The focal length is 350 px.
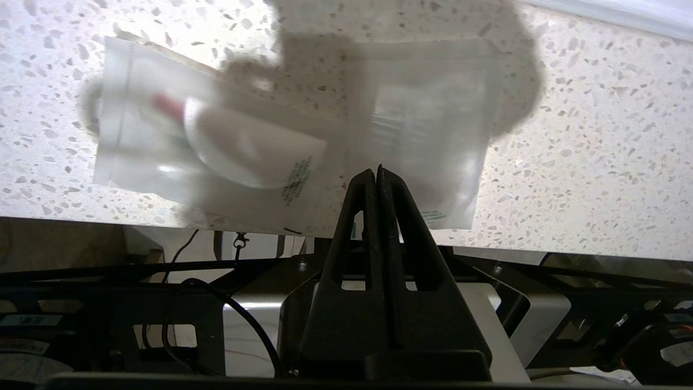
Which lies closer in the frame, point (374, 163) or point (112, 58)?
point (112, 58)

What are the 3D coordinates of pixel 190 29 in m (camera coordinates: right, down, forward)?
(-0.058, -0.062, 0.131)

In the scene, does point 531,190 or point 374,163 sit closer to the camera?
point 374,163

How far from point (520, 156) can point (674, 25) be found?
0.263ft

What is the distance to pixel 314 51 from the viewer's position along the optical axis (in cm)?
14.0

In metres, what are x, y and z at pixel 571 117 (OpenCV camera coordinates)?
(0.111, -0.039, 0.171)

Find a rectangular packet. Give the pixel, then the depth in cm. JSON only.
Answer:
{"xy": [429, 130], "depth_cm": 16.1}

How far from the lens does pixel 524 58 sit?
0.498 ft

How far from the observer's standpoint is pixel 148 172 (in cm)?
15.2

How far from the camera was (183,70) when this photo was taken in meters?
0.136

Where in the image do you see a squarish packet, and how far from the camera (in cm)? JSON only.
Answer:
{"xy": [206, 140], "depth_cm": 14.9}

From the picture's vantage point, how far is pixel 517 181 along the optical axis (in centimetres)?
19.0

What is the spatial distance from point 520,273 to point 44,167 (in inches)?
16.63

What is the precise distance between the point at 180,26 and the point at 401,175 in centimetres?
10.9

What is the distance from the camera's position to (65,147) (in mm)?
150

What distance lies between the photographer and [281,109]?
0.499ft

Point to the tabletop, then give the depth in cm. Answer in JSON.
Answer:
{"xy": [595, 135], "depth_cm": 17.9}

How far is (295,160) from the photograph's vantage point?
0.531 feet

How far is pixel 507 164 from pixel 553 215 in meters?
0.053
